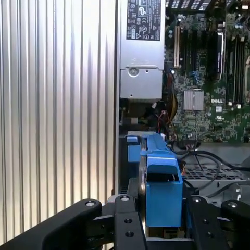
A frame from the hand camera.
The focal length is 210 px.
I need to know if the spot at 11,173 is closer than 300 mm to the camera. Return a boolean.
False
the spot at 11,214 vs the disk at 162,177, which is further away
The spot at 11,214.
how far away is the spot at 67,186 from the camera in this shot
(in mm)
500 mm.
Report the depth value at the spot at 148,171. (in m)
0.121 m.
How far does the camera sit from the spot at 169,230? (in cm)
12.1 cm.
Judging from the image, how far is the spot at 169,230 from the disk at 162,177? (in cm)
3.2 cm.
